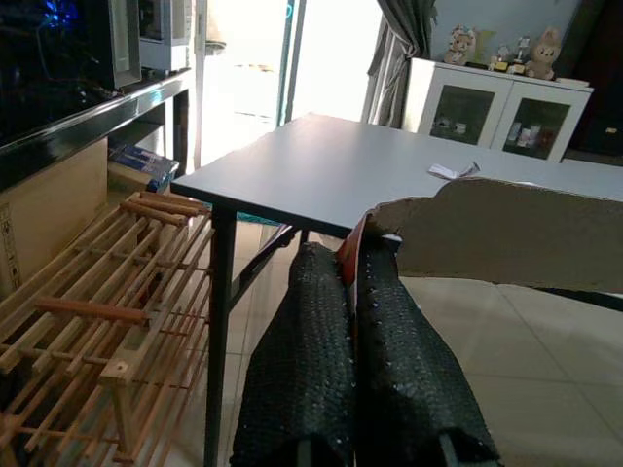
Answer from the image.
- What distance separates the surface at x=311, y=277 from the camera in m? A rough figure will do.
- 0.07m
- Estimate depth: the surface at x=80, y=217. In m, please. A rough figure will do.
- 0.91m
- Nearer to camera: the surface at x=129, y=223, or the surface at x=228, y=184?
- The surface at x=228, y=184
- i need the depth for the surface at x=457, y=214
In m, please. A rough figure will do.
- 0.10m
